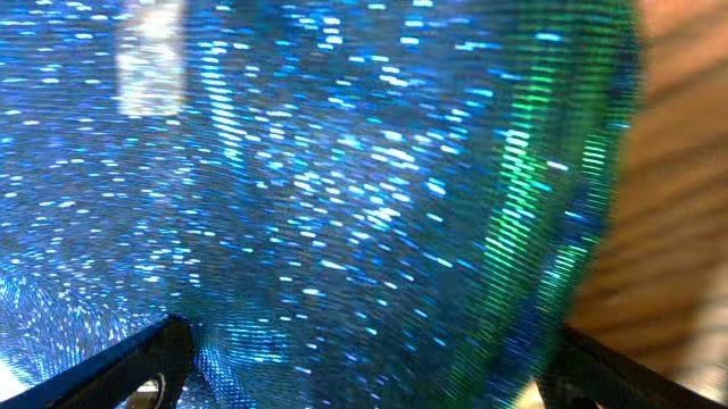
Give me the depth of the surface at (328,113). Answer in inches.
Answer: It's 3.5in away.
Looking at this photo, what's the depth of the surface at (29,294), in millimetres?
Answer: 116mm.
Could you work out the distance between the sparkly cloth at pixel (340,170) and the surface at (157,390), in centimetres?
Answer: ~6.5cm
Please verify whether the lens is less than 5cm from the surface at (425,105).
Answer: No.
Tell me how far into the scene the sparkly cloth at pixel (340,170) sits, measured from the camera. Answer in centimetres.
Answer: The sparkly cloth at pixel (340,170) sits about 8.9cm away.
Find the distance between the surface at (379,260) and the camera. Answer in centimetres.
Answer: Around 9.0cm.
